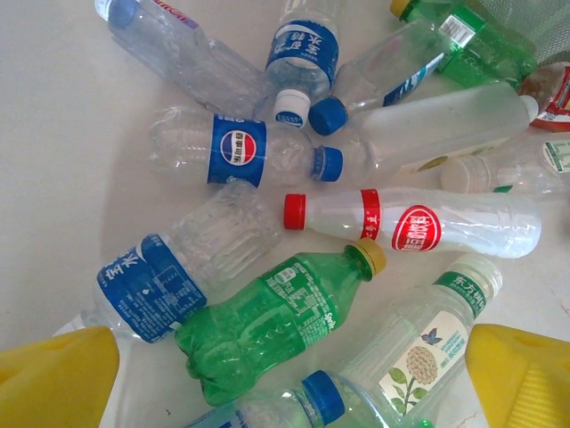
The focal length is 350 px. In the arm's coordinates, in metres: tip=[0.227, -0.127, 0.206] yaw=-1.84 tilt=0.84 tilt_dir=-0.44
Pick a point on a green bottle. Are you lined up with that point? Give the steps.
Green bottle: at (267, 330)
Where the gripper would land, going straight down: (251, 348)
Error right in the image ≈ 0.009 m
Error up in the image ≈ 0.011 m
Image right, in the arm's axes = (cos(yaw), sin(yaw)) = (cos(-1.84), sin(-1.84)) = (-0.266, -0.964)
Image up, in the arm's axes = (-sin(yaw), cos(yaw)) = (0.964, -0.266)
Move = error right * image right + error up * image up = 0.009 * (-0.266, -0.964) + 0.011 * (0.964, -0.266) = (0.008, -0.012) m
Target = tip + move = (0.227, -0.127) + (0.008, -0.012) = (0.235, -0.139) m
Length of the move = sqrt(0.008^2 + (-0.012)^2) = 0.014 m
Lined up (within 0.02 m)? 0.014 < 0.02, so yes
